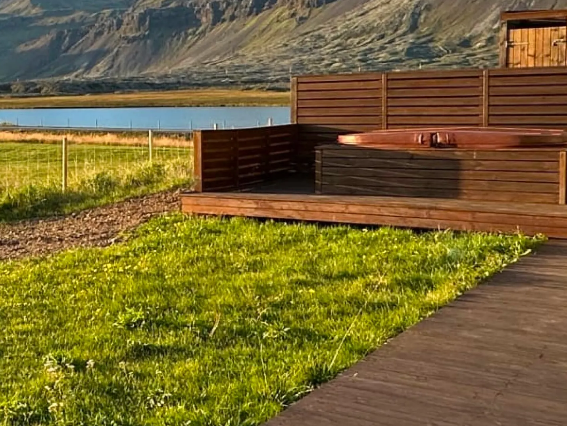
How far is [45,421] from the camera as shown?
400 cm

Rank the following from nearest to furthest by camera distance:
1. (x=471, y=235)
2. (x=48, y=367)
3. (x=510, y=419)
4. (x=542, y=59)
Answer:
(x=510, y=419), (x=48, y=367), (x=471, y=235), (x=542, y=59)

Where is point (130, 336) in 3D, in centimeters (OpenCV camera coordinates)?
(-102, 82, 522)

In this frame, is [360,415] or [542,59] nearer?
[360,415]

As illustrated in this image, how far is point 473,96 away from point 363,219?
2.82 metres

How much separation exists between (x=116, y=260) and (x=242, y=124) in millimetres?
39858

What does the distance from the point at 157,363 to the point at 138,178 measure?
1047cm

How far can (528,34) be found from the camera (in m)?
14.0

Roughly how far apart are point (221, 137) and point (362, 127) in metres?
2.22

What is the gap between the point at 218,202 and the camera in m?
9.83

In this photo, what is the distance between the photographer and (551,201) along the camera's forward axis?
27.1 feet

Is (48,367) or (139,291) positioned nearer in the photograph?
(48,367)

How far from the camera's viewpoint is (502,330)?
4744 mm

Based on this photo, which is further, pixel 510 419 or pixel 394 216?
pixel 394 216

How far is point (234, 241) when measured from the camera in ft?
27.7

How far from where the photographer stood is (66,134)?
3931 cm

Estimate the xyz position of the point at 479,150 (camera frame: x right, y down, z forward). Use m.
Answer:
(2.30, -0.74, 8.79)

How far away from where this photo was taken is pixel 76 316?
232 inches

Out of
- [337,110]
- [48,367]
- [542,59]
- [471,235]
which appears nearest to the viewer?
[48,367]

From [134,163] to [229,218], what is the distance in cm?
895

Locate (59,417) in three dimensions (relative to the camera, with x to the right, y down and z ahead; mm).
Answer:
(-1124, 1018, 3975)

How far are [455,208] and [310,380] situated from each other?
445 cm

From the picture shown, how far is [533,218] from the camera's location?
7591mm
